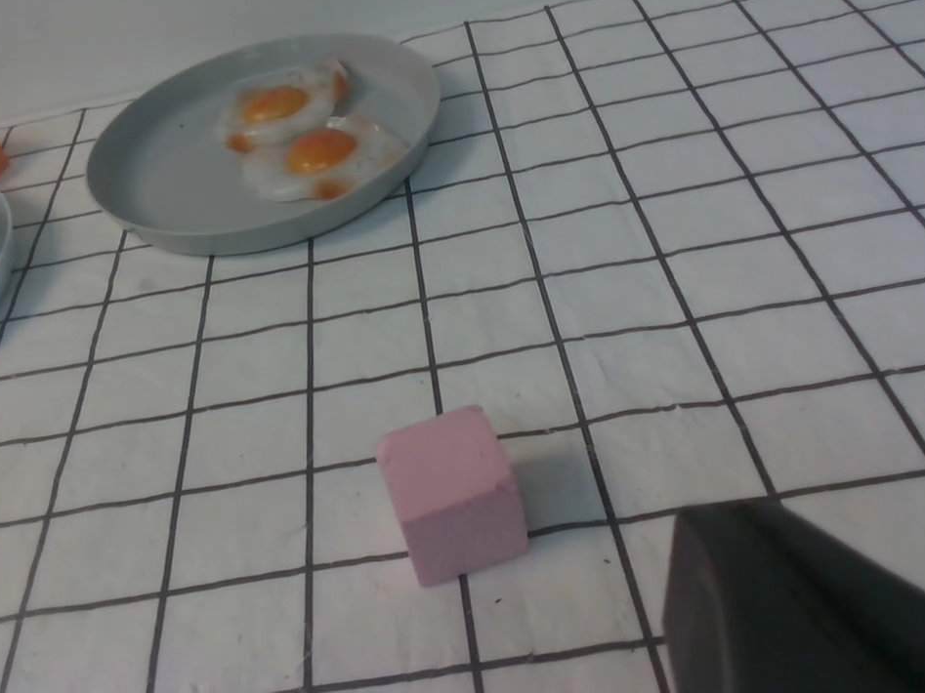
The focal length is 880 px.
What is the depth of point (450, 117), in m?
0.461
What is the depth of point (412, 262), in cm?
38.1
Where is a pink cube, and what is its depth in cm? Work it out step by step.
Position in the image: (445, 469)
Edges: (428, 420), (479, 568)
Apparent size = sqrt((479 - 428)^2 + (568 - 420)^2) = 157 px
Actual size ≈ 4.6 cm
Distance = focal length * actual size / apparent size = 880 * 4.6 / 157 = 25.8 cm
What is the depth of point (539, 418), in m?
0.306
